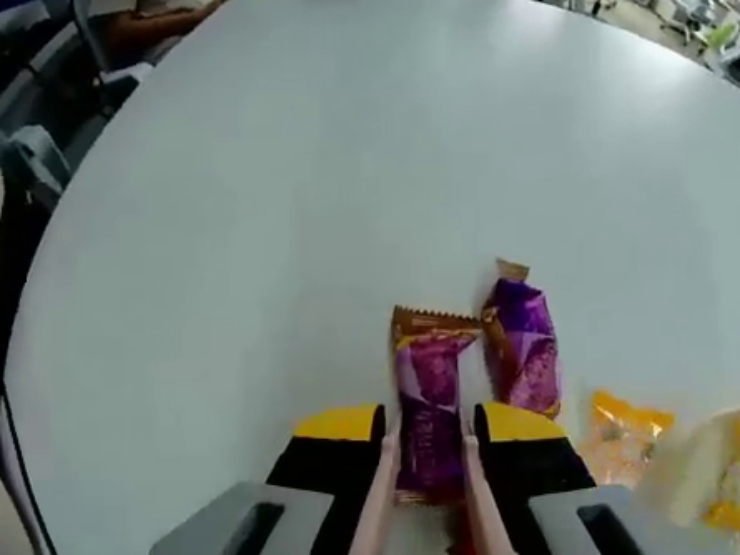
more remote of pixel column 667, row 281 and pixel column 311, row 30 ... pixel column 311, row 30
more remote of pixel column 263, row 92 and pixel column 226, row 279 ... pixel column 263, row 92
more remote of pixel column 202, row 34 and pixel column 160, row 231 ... pixel column 202, row 34
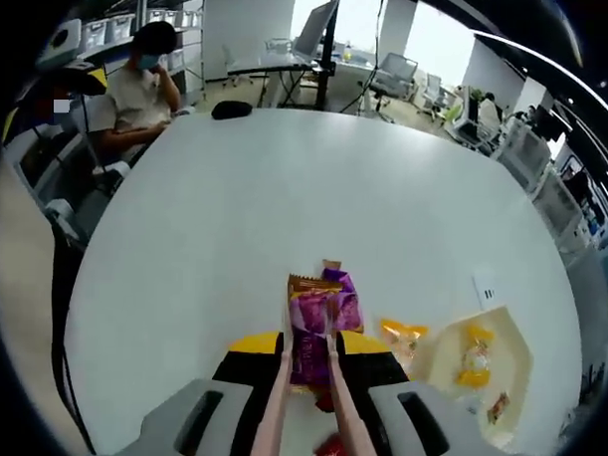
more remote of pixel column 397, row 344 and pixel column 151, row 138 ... pixel column 151, row 138
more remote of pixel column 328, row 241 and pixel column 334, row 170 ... pixel column 334, row 170
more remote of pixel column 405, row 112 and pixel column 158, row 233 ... pixel column 405, row 112
